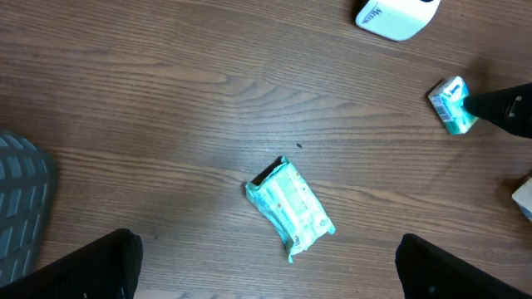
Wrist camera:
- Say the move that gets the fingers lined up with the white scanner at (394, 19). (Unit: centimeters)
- Right by 16.9cm, up by 7.2cm.
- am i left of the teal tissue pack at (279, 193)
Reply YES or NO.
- YES.
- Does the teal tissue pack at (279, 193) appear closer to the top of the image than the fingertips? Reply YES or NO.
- YES.
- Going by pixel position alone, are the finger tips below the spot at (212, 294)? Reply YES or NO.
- NO.
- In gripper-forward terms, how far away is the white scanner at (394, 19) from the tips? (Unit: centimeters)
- 32.8cm.
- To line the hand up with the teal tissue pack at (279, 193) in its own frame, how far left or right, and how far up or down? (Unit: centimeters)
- Right by 1.5cm, down by 12.4cm.
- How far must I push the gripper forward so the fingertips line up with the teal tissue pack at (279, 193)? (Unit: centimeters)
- 20.8cm.
